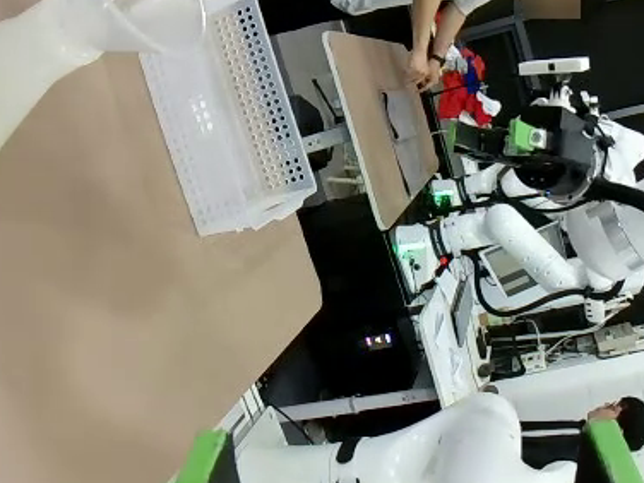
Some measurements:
Q: Which sits in front relative to the camera, the spot at pixel <351, 333> or the spot at pixel <4, 278>?
A) the spot at pixel <4, 278>
B) the spot at pixel <351, 333>
A: A) the spot at pixel <4, 278>
Q: Guess how far the spot at pixel <259, 245> is from the lens.
A) 14 in
B) 32 in
A: B) 32 in
Q: If you stretched a string from the spot at pixel <521, 381> straight to the spot at pixel <4, 278>, how long would it be?
A) 172 in
B) 110 in
C) 70 in
D) 269 in
A: A) 172 in
Q: What is the range offset of the spot at pixel <521, 381> behind the spot at pixel <434, 304>?
A) 93 in
B) 158 in
A: A) 93 in
Q: In this image, which is closer: the spot at pixel <237, 134> or the spot at pixel <89, 98>?
A) the spot at pixel <237, 134>
B) the spot at pixel <89, 98>
A: B) the spot at pixel <89, 98>
